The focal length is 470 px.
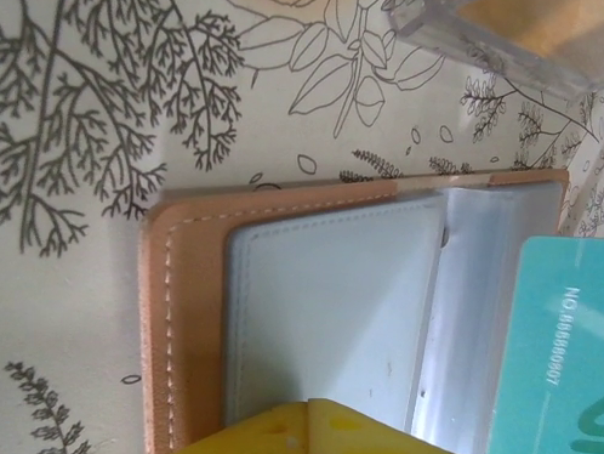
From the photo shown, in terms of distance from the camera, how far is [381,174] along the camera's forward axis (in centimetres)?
10.7

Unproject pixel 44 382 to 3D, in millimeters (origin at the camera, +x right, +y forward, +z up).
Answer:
(-37, 66, -22)

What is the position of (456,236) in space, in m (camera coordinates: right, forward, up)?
(0.041, 0.124, -0.002)

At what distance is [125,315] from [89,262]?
1.1 centimetres

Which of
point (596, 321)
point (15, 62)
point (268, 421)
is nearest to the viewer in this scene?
point (15, 62)

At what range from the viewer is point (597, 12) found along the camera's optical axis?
0.381 feet

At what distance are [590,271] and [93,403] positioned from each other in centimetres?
11.1

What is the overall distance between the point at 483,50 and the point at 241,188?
7.5 centimetres

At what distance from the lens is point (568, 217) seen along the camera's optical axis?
0.20m

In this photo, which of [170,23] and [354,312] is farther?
[354,312]

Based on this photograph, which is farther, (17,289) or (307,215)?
(307,215)

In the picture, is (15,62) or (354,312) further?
(354,312)

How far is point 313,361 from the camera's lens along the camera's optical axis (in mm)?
92

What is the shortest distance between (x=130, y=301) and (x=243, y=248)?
0.02 metres

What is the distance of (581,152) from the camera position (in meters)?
0.19

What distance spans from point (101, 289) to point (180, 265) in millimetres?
12

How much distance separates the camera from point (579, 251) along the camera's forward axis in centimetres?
11.3

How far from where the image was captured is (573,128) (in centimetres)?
17.7

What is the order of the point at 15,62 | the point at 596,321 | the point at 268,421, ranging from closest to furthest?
1. the point at 15,62
2. the point at 268,421
3. the point at 596,321

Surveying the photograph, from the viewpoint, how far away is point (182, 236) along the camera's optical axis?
0.07 meters

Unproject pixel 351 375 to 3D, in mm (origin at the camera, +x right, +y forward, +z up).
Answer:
(11, 101, -32)

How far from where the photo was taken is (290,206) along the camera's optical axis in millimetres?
84

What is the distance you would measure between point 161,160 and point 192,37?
19mm
